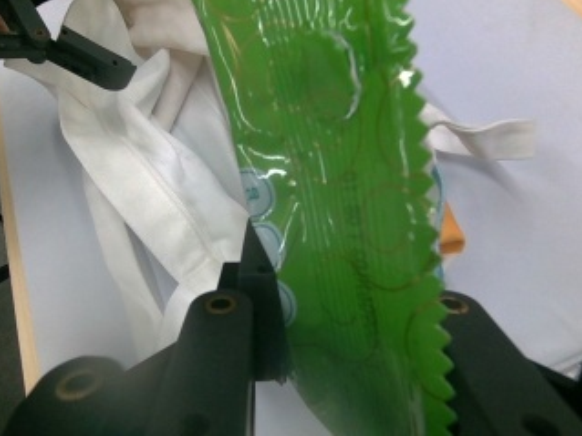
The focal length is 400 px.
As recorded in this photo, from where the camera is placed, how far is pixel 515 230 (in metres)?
0.276

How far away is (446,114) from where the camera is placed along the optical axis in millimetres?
316

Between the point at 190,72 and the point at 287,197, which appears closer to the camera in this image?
the point at 287,197

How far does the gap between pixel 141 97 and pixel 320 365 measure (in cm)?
27.4

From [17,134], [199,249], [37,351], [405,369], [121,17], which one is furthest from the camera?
[17,134]

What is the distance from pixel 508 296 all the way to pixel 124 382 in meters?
0.261

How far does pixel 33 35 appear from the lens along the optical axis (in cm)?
18.8

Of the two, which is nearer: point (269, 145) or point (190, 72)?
point (269, 145)

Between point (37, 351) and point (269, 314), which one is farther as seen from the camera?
point (37, 351)

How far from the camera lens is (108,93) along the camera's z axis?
26.4cm

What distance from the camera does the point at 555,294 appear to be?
25.8 cm

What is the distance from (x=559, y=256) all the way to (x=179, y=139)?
0.294 m

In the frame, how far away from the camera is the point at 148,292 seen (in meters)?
0.289

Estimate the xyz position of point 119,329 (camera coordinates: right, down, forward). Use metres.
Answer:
(-0.124, 0.081, 0.282)

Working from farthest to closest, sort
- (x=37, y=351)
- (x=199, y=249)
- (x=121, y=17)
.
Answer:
(x=121, y=17) → (x=37, y=351) → (x=199, y=249)

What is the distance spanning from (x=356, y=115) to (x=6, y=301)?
0.466 meters

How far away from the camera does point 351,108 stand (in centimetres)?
6.2

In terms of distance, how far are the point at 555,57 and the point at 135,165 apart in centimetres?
33.2

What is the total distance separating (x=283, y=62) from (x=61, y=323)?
11.82 inches

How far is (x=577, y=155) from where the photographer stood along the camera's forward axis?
0.290m

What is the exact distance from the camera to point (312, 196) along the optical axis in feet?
0.227

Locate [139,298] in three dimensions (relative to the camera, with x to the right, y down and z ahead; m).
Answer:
(-0.112, 0.059, 0.288)

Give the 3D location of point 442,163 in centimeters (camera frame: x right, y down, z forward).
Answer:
(11.3, -4.1, 30.0)
